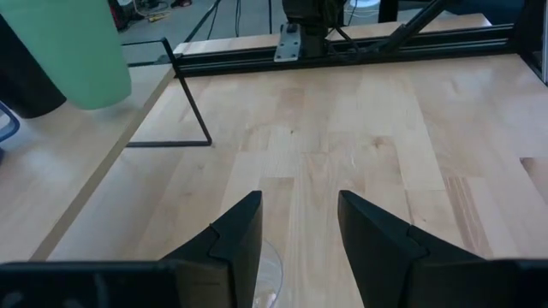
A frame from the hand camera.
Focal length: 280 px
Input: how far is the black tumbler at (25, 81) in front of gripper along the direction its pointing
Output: 21.0 cm.
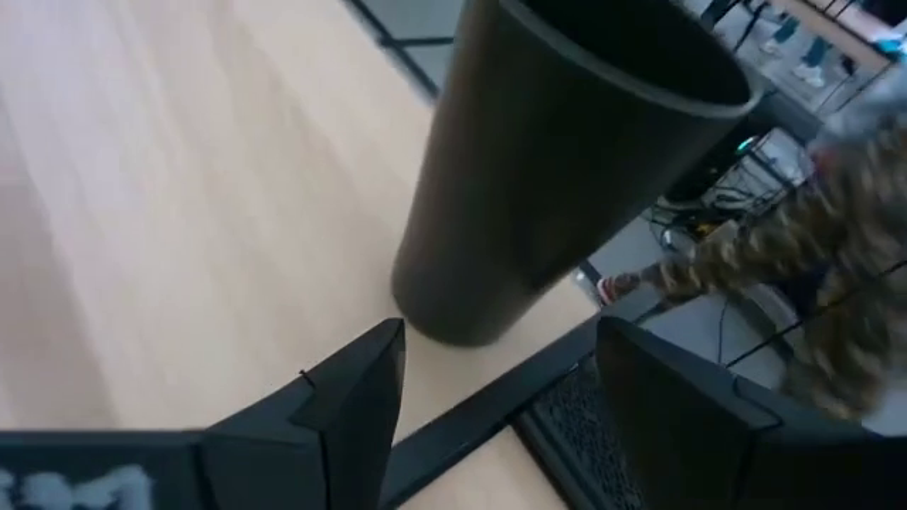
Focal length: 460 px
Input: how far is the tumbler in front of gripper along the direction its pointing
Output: 1.5 cm.
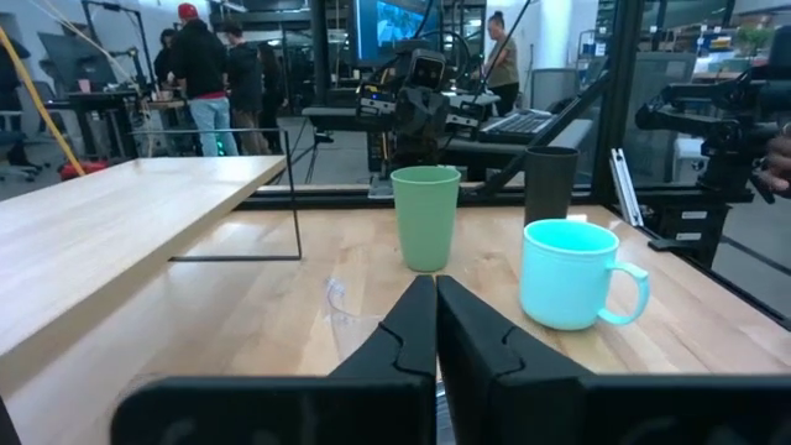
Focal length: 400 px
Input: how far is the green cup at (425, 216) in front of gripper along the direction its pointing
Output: 36.1 cm.
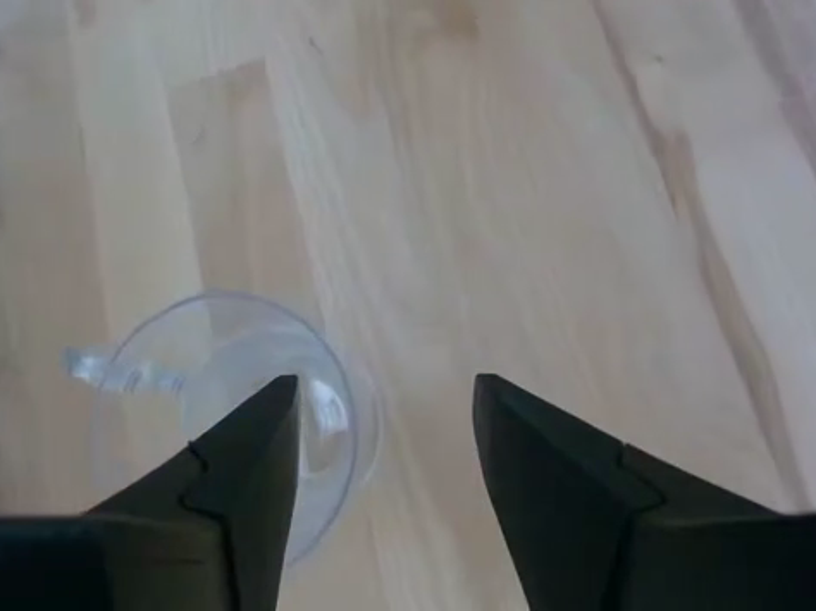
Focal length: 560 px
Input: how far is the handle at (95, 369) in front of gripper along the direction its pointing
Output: 12.2 cm.
